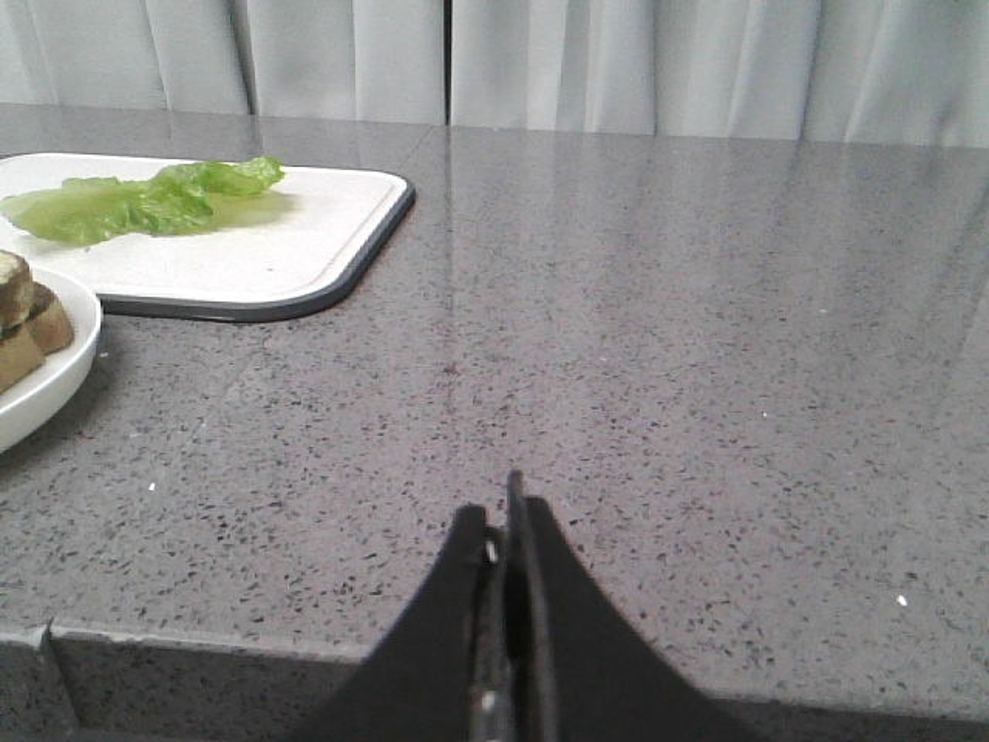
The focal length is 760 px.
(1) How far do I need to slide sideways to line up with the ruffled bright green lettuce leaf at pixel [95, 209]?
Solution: left: 225 mm
